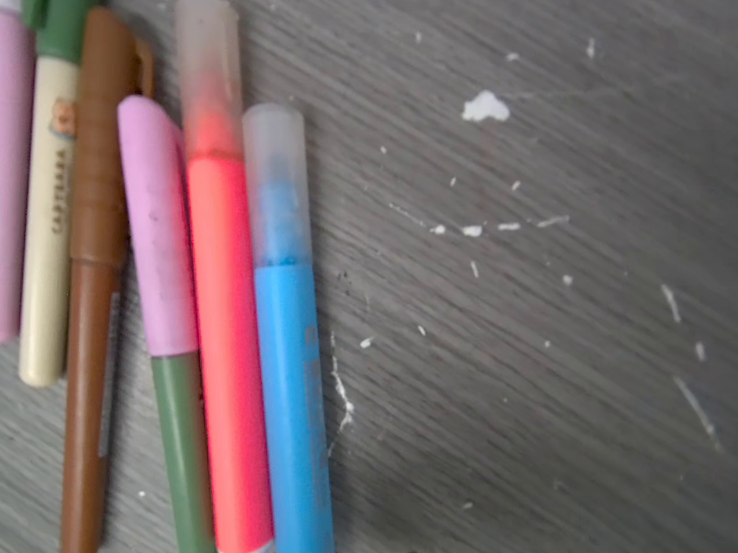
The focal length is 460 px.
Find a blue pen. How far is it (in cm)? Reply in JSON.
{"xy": [272, 123], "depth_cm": 11.2}
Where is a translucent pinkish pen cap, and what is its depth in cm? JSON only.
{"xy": [203, 14], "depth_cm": 11.0}
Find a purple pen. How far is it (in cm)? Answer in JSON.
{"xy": [4, 37], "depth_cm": 11.8}
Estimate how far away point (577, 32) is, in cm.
11.3
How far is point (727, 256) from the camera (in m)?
0.11
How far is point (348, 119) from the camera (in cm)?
12.1
